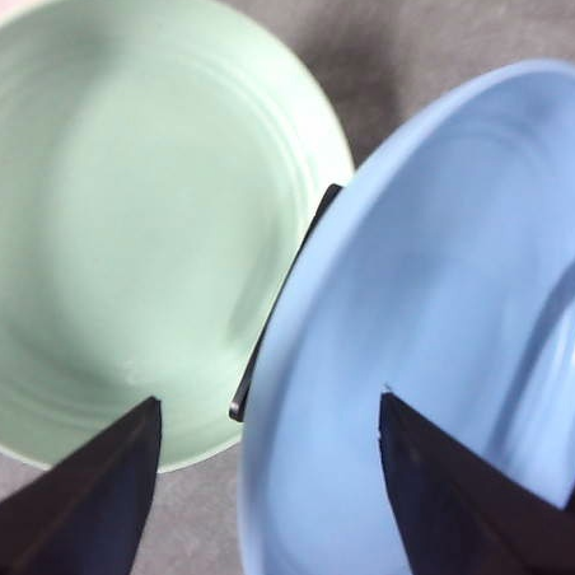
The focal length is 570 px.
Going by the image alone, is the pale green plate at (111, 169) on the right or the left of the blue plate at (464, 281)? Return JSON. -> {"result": "left"}
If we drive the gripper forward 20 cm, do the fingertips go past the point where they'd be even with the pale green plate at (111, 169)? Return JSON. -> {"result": true}
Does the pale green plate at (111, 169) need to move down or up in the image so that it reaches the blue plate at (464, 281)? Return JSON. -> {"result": "down"}
